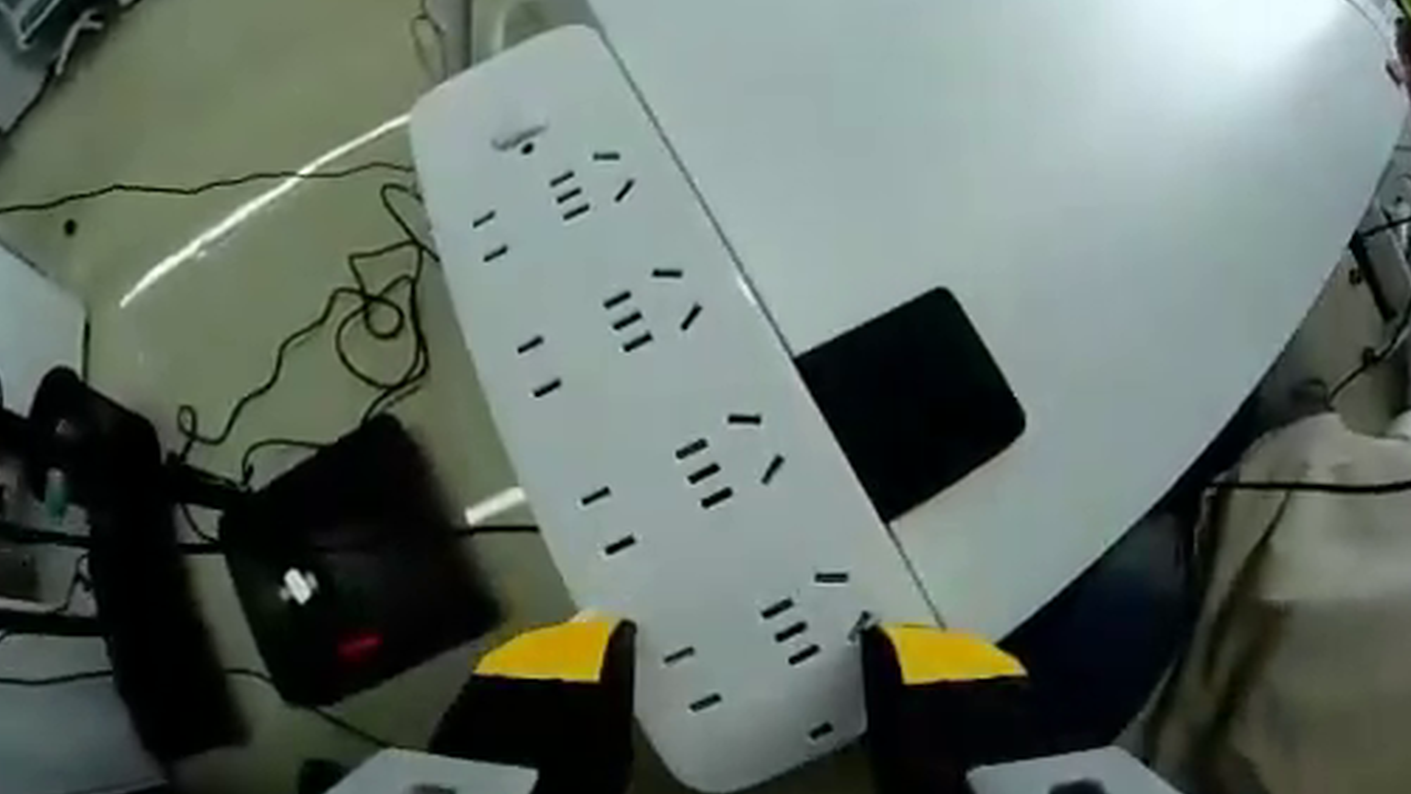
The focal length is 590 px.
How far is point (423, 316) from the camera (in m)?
0.930
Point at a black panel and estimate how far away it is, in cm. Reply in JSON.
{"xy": [913, 404], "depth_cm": 15.5}
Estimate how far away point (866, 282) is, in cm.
16.7
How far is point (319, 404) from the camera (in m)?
0.858
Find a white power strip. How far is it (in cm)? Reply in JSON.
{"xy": [651, 451], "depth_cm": 13.4}
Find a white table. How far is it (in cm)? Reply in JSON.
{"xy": [1037, 99], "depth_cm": 20.4}
